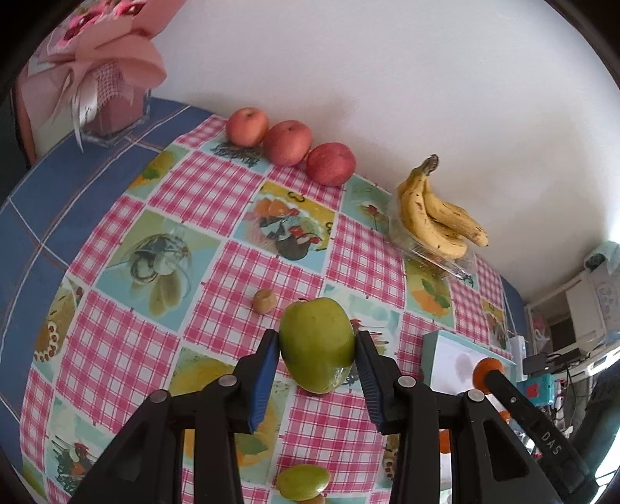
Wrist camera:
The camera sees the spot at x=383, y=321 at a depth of 296 millimetres.
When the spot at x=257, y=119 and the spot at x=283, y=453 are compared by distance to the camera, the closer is the spot at x=283, y=453.
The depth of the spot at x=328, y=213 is 344 millimetres.
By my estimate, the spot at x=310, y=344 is 101 millimetres from the camera.
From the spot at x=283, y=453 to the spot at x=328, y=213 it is 314 millimetres.
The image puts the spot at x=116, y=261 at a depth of 196 millimetres.
